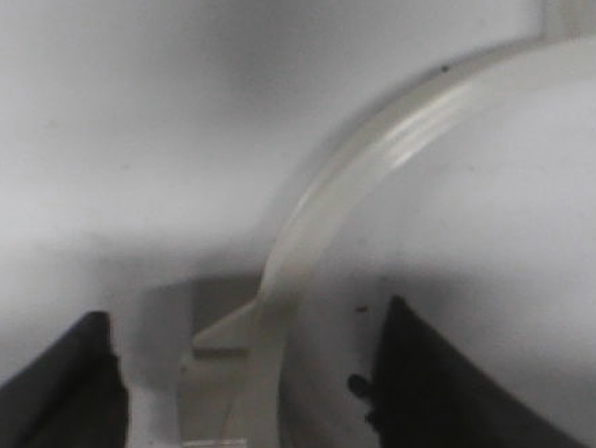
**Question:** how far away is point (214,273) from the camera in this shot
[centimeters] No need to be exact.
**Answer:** Approx. 13cm.

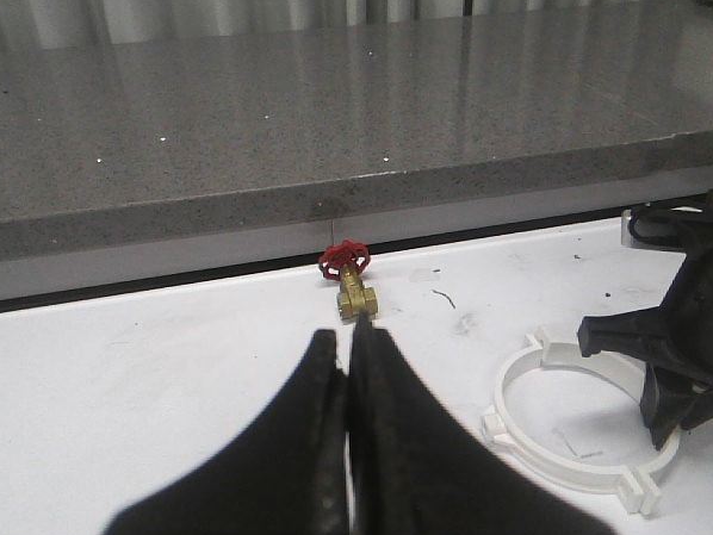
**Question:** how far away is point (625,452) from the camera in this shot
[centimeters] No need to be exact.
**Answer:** Approx. 41cm.

